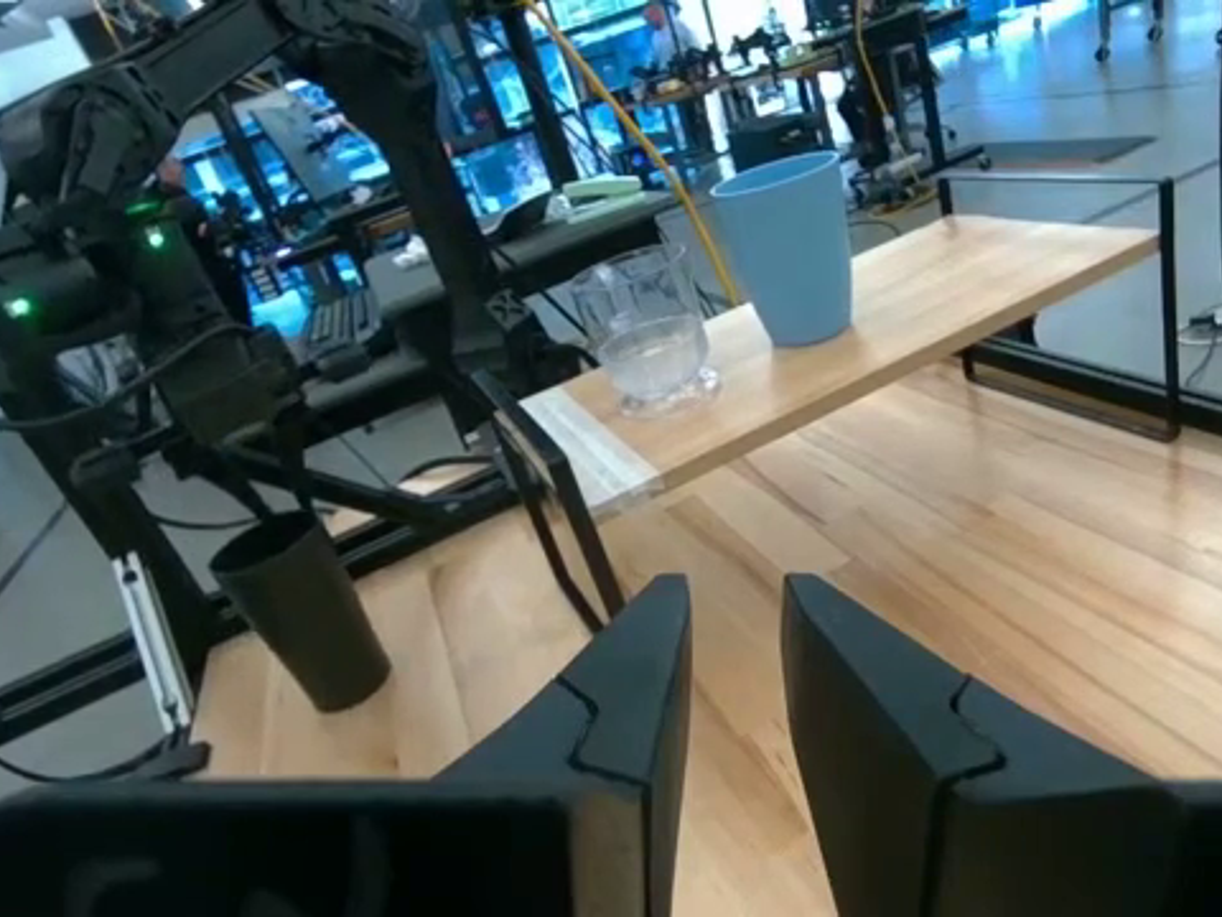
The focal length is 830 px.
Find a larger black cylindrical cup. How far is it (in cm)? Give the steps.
Position in the image: (281, 574)
Edge pixels: (253, 529), (366, 698)
Size in the image = √((366 - 253)² + (698 - 529)²) = 203 px
Real size ≈ 14.4 cm
Distance = focal length × real size / size in the image = 830 × 14.4 / 203 = 58.9 cm
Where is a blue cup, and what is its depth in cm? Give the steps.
Position in the image: (780, 205)
Edge pixels: (773, 164), (811, 343)
Size in the image = √((811 - 773)² + (343 - 164)²) = 183 px
Real size ≈ 11.4 cm
Distance = focal length × real size / size in the image = 830 × 11.4 / 183 = 51.7 cm
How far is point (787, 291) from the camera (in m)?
0.503
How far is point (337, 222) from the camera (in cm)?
318.1
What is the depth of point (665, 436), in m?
0.466
